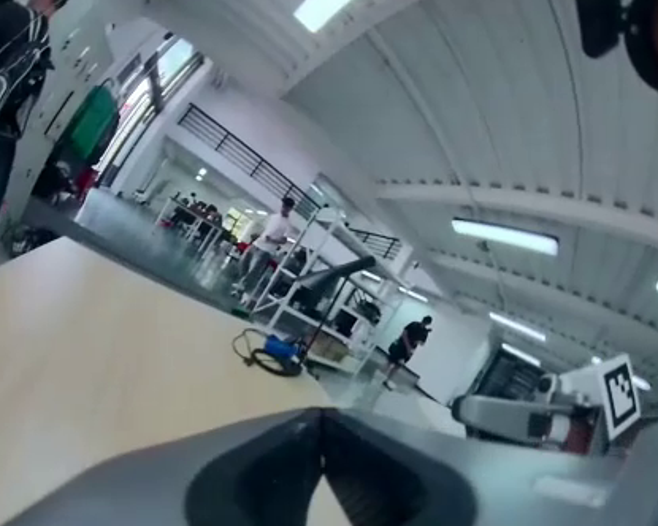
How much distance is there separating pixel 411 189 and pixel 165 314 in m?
2.751

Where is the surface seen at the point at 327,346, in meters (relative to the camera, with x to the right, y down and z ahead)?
(-0.015, 1.058, 2.922)

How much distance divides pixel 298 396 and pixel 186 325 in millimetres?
368

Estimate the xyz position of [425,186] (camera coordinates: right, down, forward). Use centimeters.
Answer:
(107.0, -86.8, 256.4)

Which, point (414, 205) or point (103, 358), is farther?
point (414, 205)

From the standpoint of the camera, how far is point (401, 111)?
1.860 meters

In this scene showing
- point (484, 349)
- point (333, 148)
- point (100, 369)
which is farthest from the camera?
point (484, 349)

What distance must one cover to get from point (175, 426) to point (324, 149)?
9.563ft

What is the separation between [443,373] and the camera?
3.815 meters

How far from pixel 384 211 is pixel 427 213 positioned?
0.592 metres

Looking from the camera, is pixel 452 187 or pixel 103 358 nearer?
pixel 103 358

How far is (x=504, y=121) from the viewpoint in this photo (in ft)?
4.407

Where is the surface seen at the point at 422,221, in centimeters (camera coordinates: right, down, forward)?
(133.0, -61.5, 333.3)

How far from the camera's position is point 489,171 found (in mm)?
1844

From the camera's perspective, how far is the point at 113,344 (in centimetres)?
31.6

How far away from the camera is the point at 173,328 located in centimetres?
52.0

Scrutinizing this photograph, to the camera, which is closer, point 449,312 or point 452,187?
point 452,187

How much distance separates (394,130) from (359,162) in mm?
860

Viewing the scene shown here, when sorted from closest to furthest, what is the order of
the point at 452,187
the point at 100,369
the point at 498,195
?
the point at 100,369 → the point at 498,195 → the point at 452,187

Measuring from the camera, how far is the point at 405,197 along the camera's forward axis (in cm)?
275.4

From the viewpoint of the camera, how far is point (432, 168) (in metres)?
2.292

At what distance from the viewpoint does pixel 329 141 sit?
2.703m

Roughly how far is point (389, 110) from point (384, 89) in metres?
0.208
